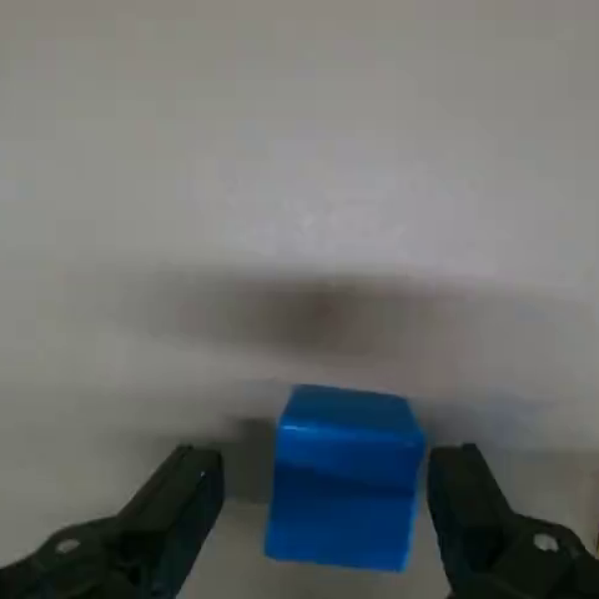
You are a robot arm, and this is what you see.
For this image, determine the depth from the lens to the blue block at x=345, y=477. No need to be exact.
Approx. 16 cm.
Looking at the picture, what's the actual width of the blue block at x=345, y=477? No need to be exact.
Approx. 5 cm.
